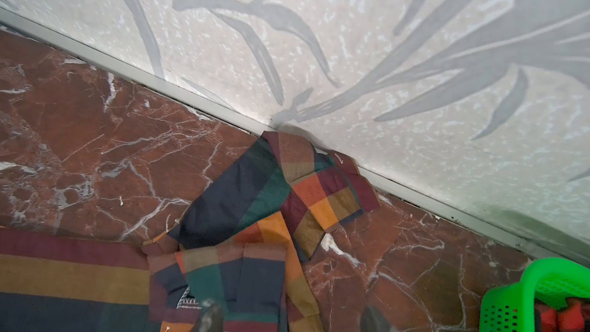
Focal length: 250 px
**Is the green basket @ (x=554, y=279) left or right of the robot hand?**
Should be right.

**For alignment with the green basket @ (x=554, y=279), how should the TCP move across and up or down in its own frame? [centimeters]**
Move the gripper 32.9 centimeters right and 15.9 centimeters down.

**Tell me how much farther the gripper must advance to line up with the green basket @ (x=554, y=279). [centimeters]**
Approx. 15.5 centimeters.

